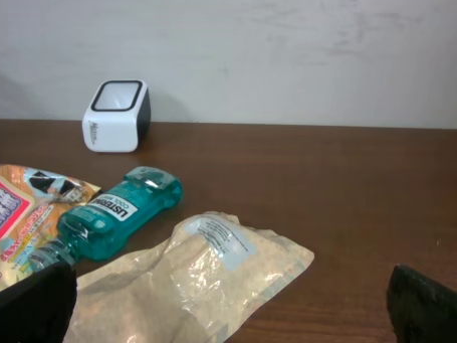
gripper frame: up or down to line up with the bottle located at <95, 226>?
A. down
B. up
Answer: A.
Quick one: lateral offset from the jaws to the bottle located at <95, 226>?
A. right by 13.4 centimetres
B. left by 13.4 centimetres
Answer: B.
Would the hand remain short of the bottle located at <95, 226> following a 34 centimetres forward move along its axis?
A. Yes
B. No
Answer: B.
